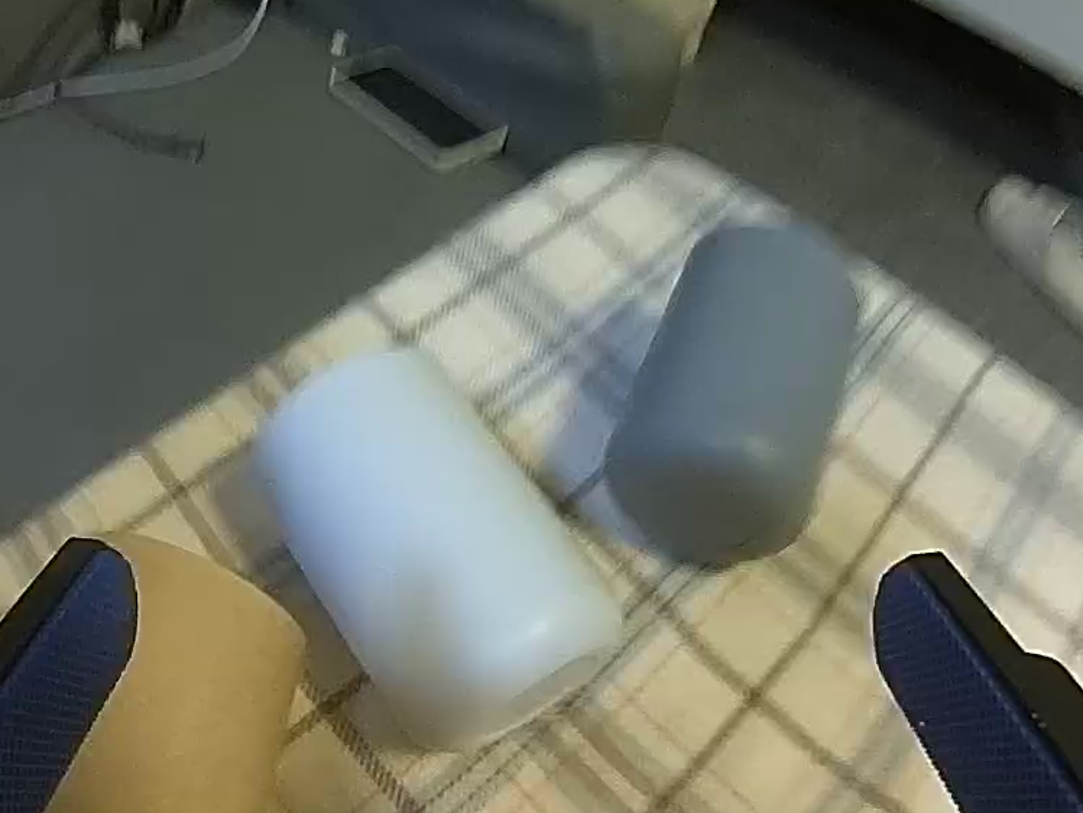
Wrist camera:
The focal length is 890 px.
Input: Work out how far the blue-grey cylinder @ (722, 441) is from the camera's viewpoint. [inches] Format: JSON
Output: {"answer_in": 9.9}
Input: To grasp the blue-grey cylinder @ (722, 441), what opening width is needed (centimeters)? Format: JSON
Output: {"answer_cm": 6.4}
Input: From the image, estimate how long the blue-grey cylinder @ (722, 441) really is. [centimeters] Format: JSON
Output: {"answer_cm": 11.9}
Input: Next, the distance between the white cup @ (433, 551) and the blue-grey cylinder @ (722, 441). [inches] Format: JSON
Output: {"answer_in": 3.6}
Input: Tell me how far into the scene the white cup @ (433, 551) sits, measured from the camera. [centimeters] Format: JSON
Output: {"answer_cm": 21.8}
